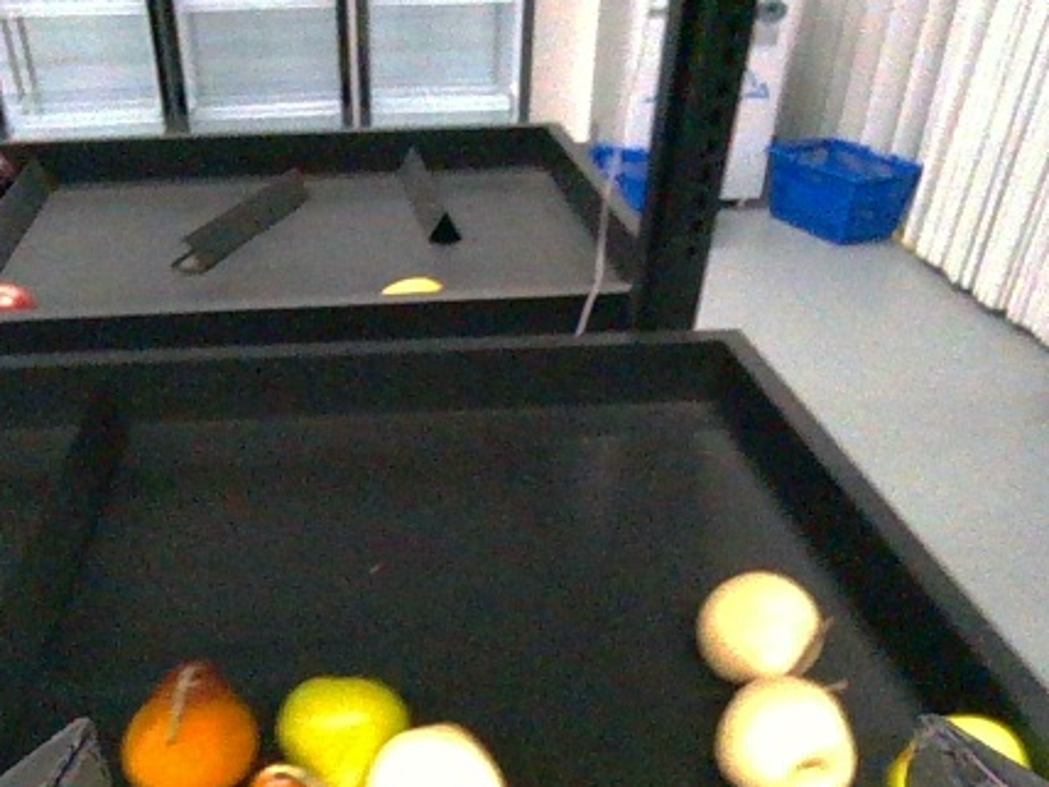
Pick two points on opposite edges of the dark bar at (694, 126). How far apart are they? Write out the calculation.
Actual span: about 6.8 cm
Endpoints: (654, 121), (729, 132)
Apparent span = sqrt((729 - 654)^2 + (132 - 121)^2) = 76 px
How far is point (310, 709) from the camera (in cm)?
60.9
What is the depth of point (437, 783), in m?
0.528
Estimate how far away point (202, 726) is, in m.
0.568
